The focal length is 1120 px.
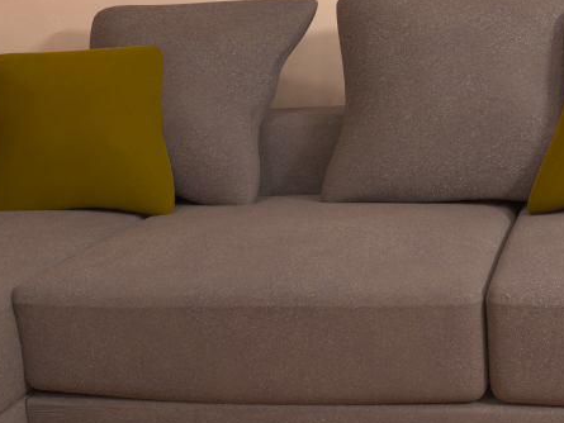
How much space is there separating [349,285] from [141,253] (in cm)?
55

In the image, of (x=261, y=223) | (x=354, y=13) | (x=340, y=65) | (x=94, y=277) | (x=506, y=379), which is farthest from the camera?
(x=340, y=65)

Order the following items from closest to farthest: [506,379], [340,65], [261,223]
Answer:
[506,379] → [261,223] → [340,65]

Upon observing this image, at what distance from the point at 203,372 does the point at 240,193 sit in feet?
2.76

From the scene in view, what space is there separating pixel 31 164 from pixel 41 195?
0.09 m

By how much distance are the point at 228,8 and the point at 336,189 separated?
0.70 metres

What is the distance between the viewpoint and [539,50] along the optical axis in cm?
275

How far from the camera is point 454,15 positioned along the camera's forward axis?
9.31ft

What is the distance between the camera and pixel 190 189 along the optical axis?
3.11m

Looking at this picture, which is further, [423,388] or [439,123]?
[439,123]

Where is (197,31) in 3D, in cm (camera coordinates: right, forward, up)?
(-24, 321, 51)

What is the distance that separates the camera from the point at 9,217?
9.84 feet

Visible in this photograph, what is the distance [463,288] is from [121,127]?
4.19 ft

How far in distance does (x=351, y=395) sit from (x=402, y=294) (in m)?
0.24

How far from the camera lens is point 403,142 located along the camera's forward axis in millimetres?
2816

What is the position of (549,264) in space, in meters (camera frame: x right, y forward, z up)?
(0.52, 2.18, -0.10)

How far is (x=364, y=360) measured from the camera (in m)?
2.18

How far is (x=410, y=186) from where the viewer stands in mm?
2821

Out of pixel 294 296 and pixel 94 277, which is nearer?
pixel 294 296

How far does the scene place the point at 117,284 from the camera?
7.67ft

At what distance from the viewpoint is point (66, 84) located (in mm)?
3116

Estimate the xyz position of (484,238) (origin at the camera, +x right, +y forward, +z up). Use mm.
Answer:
(441, 2424, -59)

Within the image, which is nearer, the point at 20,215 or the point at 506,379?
the point at 506,379
